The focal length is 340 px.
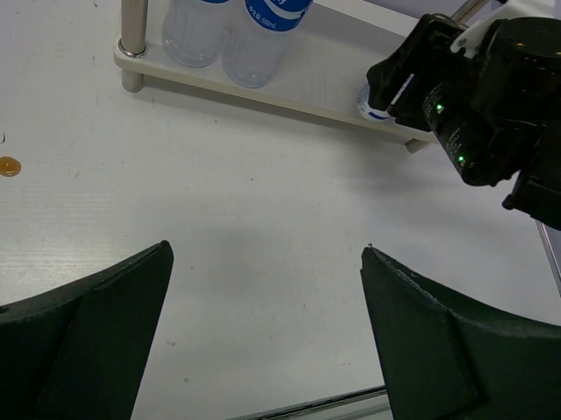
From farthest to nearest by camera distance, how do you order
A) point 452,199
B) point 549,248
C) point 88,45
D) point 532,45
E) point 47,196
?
1. point 549,248
2. point 452,199
3. point 88,45
4. point 47,196
5. point 532,45

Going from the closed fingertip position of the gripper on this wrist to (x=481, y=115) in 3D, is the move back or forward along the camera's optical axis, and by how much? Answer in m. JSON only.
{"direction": "forward", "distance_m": 0.109}

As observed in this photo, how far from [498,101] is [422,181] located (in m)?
0.367

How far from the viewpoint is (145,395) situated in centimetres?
34.4

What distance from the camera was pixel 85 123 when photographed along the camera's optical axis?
1.323ft

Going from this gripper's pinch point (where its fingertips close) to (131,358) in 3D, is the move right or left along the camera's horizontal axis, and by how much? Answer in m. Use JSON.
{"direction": "left", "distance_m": 0.042}

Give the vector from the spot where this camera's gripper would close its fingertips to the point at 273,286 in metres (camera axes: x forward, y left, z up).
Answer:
(0.282, 0.002, -0.076)

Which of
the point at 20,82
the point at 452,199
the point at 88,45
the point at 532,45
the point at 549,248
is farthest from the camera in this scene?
the point at 549,248

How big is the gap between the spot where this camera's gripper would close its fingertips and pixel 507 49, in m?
0.209

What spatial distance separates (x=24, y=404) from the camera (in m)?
0.068

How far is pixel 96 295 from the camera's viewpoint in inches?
3.52

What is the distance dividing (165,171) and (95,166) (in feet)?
0.252

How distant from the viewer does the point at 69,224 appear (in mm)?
365

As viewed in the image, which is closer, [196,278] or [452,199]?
[196,278]

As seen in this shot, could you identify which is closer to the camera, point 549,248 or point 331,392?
point 331,392

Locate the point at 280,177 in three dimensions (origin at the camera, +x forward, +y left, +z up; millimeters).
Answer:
(486, -2, 50)

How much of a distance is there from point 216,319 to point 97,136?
258 millimetres

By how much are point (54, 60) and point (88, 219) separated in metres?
0.206

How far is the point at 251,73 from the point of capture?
0.411m

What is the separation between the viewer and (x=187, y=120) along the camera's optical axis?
45.6cm

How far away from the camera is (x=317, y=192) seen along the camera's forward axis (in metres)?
0.502

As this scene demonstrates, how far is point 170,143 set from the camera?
43.7 centimetres

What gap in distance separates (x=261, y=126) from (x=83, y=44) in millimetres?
250

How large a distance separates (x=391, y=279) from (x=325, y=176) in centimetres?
41.6

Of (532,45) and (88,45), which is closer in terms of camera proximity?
(532,45)

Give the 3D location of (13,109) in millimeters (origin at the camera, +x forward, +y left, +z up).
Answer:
(378, 296, 114)

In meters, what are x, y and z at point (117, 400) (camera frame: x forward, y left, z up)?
(0.101, 0.048, -0.056)
